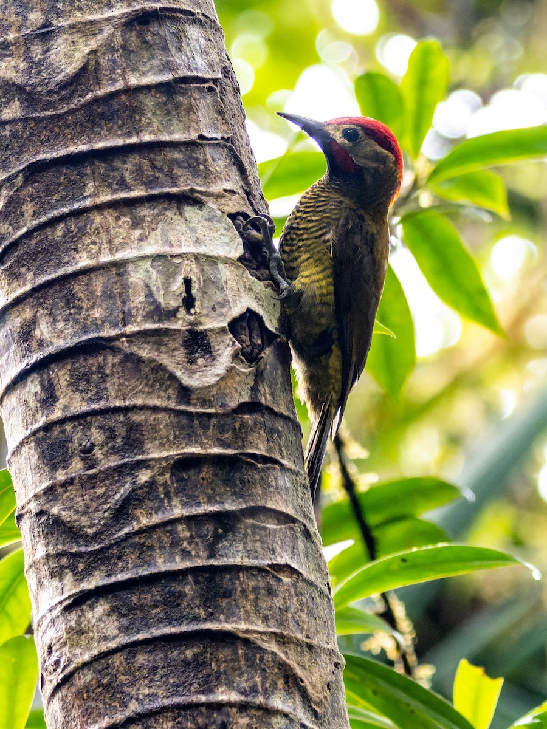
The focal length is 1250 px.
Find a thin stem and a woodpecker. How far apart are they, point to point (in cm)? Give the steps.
Thin stem: pixel (371, 551), depth ≈ 56.2 cm
Woodpecker: pixel (336, 266), depth ≈ 63.6 cm
Difference across the image ≈ 13.5 cm
Depth difference = 63.6 - 56.2 = 7.4 cm
Total distance = √(difference across the image² + depth difference²) = √(13.5² + 7.4²) = 15.4 cm
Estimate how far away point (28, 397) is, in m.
0.412
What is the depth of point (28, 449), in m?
0.410
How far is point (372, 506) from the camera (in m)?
0.589
